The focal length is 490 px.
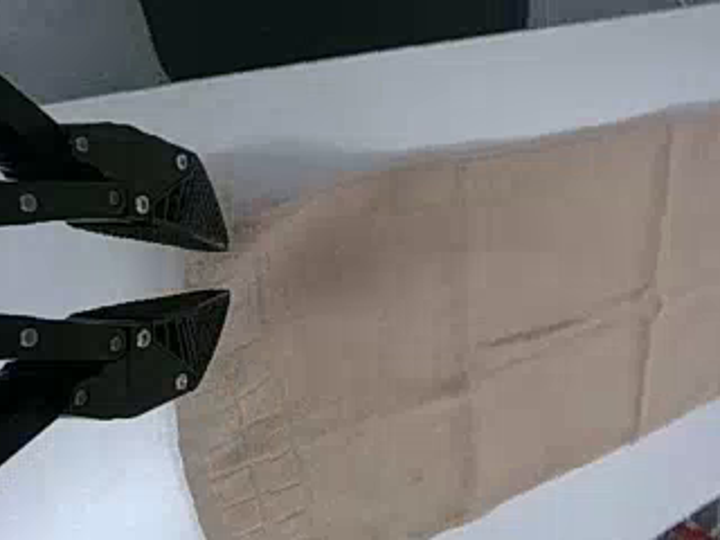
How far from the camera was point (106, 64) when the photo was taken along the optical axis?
2.941ft

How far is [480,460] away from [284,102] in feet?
1.09

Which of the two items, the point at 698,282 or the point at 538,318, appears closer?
the point at 538,318

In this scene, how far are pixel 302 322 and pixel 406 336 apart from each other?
7.9 cm

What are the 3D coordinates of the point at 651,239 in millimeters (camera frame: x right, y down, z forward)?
(251, -26, 402)

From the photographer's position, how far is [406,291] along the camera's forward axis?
0.33 meters

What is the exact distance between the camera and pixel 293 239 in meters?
0.29

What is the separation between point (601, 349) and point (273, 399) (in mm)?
298

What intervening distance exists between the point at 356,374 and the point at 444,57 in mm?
215

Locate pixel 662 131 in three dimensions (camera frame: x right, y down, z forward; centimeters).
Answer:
(23.9, -11.0, 36.7)

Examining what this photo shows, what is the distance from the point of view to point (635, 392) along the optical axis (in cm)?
47.1

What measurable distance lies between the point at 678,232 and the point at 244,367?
1.253 feet

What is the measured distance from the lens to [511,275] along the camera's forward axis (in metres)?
0.36

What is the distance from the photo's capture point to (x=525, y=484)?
17.87 inches

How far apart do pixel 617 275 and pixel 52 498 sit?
17.05 inches

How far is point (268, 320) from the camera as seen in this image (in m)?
0.30

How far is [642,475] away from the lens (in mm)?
526

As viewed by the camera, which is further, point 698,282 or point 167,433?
point 698,282

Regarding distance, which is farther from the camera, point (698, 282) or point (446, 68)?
point (698, 282)

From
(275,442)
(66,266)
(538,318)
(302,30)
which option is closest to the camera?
(66,266)

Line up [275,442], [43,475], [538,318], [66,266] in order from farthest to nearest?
[538,318] → [275,442] → [43,475] → [66,266]

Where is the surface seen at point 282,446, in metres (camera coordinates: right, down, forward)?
(-0.053, 0.122, 0.341)

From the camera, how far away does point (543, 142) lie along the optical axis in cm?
33.6
